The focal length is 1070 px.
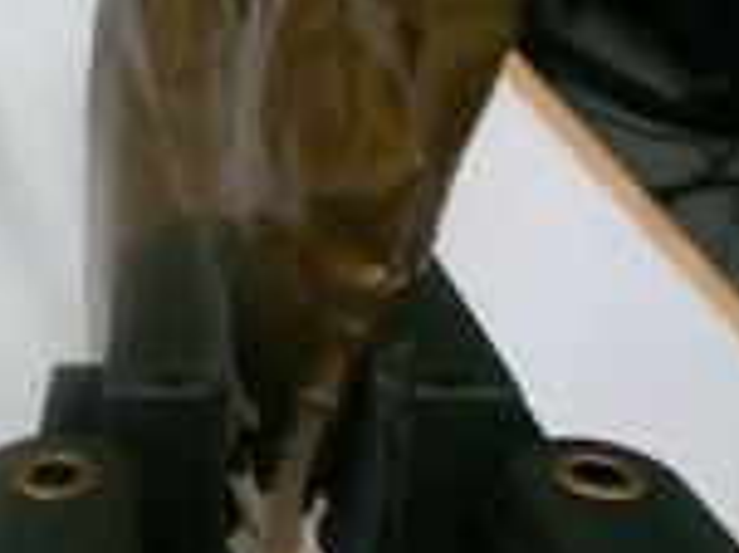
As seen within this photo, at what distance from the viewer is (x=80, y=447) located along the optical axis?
73 mm

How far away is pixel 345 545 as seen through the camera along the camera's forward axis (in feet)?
0.30

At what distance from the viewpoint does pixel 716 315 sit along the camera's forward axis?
0.54 metres

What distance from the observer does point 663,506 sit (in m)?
0.07

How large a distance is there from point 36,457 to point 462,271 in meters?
0.44

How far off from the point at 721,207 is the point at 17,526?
1.73 m

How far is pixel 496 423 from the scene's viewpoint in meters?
0.08

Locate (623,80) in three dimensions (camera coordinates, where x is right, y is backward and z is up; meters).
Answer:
(0.390, -1.792, 0.311)

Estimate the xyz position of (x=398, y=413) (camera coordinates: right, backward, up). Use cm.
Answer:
(0.2, -8.1, -1.0)

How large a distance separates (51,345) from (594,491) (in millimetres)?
361

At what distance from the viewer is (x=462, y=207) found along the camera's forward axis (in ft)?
1.76

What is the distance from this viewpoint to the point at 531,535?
0.240 ft

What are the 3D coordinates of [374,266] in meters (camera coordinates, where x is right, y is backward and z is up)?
(0.000, -0.081, 0.001)

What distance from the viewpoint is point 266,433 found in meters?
0.09

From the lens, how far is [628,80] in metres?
1.79
